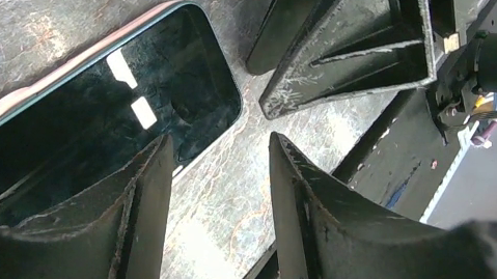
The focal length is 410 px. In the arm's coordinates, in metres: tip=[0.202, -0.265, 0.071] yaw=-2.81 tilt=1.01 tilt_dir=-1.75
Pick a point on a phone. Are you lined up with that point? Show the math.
Phone: pixel (155, 79)
Spot straight below the gripper: (155, 130)
Error right in the picture ~ 0.000 m
Error up in the picture ~ 0.024 m
Picture right, in the arm's axes = (cos(yaw), sin(yaw)) = (cos(-2.81), sin(-2.81)) = (-0.946, -0.326)
Picture up, in the arm's axes = (-sin(yaw), cos(yaw)) = (0.326, -0.946)
Move = error right * picture right + error up * picture up = 0.000 * (-0.946, -0.326) + 0.024 * (0.326, -0.946) = (0.008, -0.023) m
New position = tip + move = (0.202, -0.265) + (0.008, -0.023) = (0.210, -0.288) m
Length of the move = sqrt(0.008**2 + (-0.023)**2) = 0.024 m
Lined up (within 0.02 m)? 0.024 >= 0.02, so no
